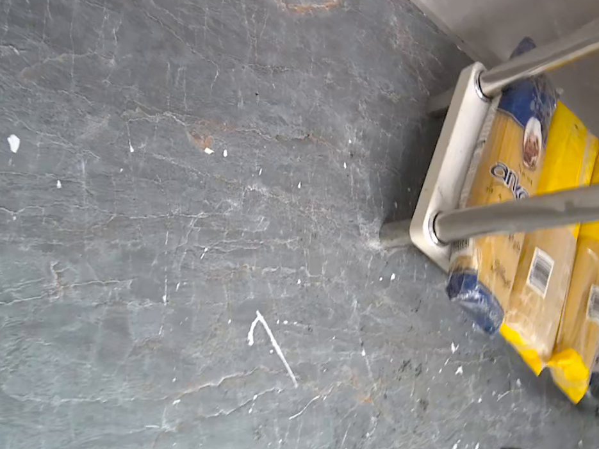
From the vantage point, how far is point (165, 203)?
31.4 cm

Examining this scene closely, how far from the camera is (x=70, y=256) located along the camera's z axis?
274mm

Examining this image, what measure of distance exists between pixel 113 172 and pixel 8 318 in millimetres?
107

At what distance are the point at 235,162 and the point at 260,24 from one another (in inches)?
4.81

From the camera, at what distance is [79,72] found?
0.293 metres

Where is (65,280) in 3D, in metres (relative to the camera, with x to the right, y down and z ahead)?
(-0.150, 0.034, 0.271)

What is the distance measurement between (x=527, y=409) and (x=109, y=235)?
517mm

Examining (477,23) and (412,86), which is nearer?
(412,86)

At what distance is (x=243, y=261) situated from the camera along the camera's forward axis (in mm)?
344

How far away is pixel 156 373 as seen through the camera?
0.295 metres

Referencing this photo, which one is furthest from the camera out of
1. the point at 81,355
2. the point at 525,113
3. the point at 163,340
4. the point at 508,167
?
the point at 525,113

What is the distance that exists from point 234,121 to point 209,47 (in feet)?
0.193

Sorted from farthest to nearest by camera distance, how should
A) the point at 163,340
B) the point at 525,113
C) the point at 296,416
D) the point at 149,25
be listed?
the point at 525,113 → the point at 296,416 → the point at 149,25 → the point at 163,340

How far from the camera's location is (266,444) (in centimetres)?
33.5

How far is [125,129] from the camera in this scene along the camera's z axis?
12.00 inches

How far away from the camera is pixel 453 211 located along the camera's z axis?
15.35 inches

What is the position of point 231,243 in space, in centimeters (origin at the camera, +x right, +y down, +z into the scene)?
(-5.4, 1.4, 33.9)

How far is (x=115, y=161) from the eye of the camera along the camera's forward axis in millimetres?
298

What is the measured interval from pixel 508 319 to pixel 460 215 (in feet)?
0.338

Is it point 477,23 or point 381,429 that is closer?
point 381,429

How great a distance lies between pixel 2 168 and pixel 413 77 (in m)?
0.402

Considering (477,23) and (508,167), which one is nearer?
(508,167)

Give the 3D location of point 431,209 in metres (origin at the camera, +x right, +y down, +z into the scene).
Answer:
(0.114, -0.012, 0.378)
